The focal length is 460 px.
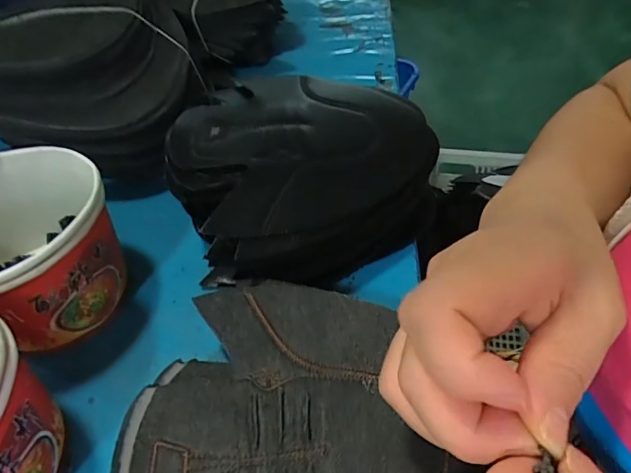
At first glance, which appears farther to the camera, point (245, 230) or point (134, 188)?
point (134, 188)

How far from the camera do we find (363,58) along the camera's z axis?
0.57m

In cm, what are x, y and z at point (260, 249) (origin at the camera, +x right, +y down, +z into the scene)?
(-3.3, 0.8, 28.2)

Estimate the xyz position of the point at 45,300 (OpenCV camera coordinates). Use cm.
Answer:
(-15.7, 3.7, 27.0)

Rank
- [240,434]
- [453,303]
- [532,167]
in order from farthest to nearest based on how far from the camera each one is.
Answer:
[532,167] > [240,434] > [453,303]

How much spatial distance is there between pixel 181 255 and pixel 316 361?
0.554 ft

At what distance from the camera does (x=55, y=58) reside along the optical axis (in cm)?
36.0

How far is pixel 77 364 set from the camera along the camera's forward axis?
302 mm

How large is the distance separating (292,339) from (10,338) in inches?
5.29

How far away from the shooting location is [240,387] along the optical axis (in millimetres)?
230

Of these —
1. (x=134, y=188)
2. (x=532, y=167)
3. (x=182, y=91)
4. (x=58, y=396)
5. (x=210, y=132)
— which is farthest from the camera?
(x=134, y=188)

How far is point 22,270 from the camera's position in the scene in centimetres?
24.7

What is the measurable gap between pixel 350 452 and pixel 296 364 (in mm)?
51

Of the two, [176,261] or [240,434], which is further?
[176,261]

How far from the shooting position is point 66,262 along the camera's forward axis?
270mm

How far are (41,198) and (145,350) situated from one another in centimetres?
13.7

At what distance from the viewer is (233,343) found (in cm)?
25.0

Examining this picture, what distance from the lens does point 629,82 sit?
0.989ft

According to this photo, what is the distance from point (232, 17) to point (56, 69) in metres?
0.21

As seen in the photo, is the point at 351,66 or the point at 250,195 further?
the point at 351,66

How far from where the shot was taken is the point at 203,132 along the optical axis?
1.101ft

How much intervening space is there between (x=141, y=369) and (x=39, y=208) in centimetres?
14.4

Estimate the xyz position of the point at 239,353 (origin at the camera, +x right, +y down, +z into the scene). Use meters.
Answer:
(-0.040, 0.061, 0.244)
